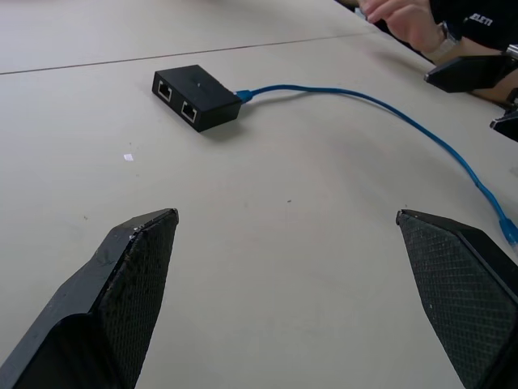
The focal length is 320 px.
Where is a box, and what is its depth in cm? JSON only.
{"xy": [197, 96], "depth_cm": 24.3}
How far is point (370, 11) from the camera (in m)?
0.48
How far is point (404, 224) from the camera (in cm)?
10.0
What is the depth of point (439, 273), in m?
0.08
